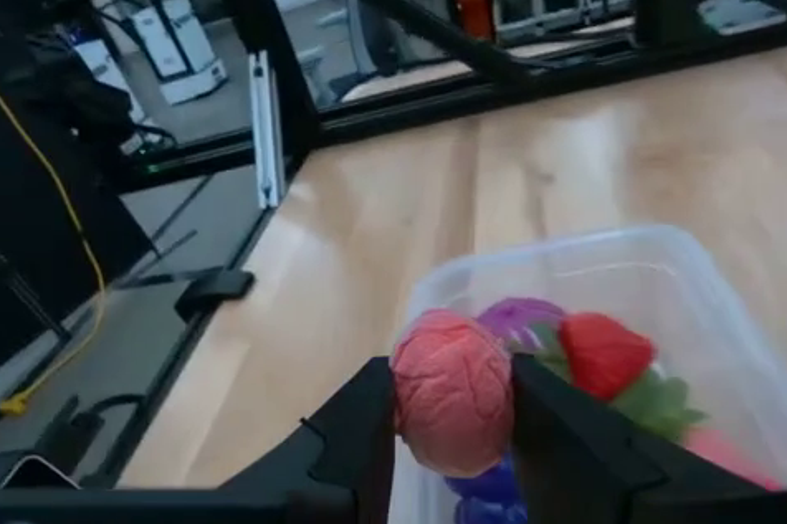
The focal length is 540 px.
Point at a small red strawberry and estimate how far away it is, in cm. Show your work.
Position in the image: (610, 352)
Edge pixels: (559, 332), (636, 377)
Size in pixels = sqrt((636 - 559)^2 + (377 - 332)^2) = 89 px
Physical size: about 3.2 cm
Depth = focal length * physical size / size in pixels = 540 * 3.2 / 89 = 19.4 cm
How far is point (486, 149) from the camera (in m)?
0.47
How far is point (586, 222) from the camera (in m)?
0.34
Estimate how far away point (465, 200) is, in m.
0.41
